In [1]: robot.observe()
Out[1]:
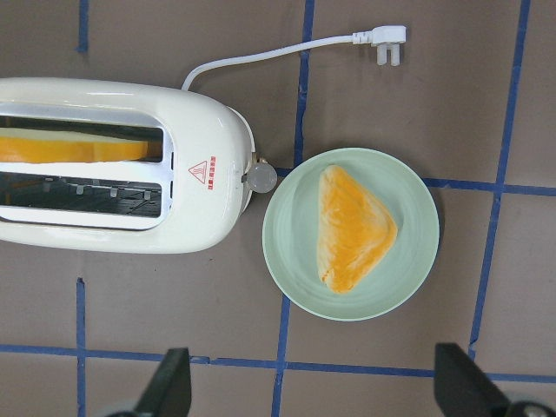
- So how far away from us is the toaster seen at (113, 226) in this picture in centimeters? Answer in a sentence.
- In camera coordinates, the toaster seen at (113, 226) has a depth of 31.5cm.
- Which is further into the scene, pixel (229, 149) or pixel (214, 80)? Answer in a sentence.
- From the camera's viewpoint, the farther of pixel (229, 149) and pixel (214, 80) is pixel (214, 80).
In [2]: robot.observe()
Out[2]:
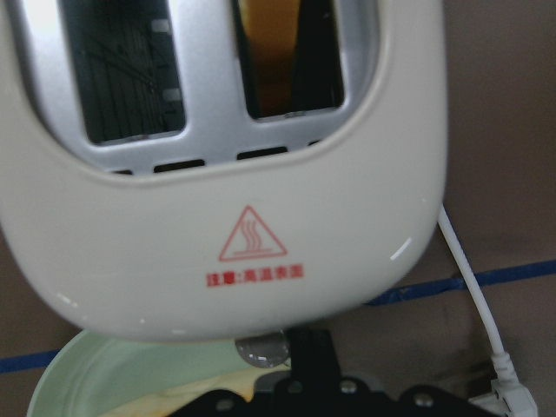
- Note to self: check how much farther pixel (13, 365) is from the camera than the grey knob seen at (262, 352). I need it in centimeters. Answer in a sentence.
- Relative to the grey knob seen at (262, 352), pixel (13, 365) is further back by 13.9cm.
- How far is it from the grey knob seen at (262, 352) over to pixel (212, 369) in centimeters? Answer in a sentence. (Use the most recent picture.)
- The Euclidean distance from the grey knob seen at (262, 352) to pixel (212, 369) measures 15.6cm.
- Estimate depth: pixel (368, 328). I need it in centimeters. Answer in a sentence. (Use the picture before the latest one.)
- The camera sees pixel (368, 328) at a depth of 49.7cm.
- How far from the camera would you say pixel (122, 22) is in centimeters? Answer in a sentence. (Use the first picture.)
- The distance from the camera to pixel (122, 22) is 43.6cm.
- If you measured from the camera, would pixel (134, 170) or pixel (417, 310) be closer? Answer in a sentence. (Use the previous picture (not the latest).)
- For pixel (134, 170) versus pixel (417, 310), closer to the camera is pixel (134, 170).
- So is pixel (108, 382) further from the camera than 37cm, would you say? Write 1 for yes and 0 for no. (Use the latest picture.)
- 0
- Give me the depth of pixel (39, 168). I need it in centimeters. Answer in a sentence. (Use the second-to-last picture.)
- The image puts pixel (39, 168) at a depth of 30.5cm.
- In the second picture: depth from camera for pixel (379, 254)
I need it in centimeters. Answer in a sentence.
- Pixel (379, 254) has a depth from the camera of 10.9cm.
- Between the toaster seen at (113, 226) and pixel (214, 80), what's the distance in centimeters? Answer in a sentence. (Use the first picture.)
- Pixel (214, 80) lies at a distance from the toaster seen at (113, 226) of about 21.1cm.
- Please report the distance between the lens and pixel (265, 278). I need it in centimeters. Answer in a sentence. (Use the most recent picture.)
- Pixel (265, 278) has a depth from the camera of 10.6cm.
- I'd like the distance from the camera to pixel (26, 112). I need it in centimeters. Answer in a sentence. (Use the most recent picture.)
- Along the camera's viewing axis, pixel (26, 112) is 10.2cm out.
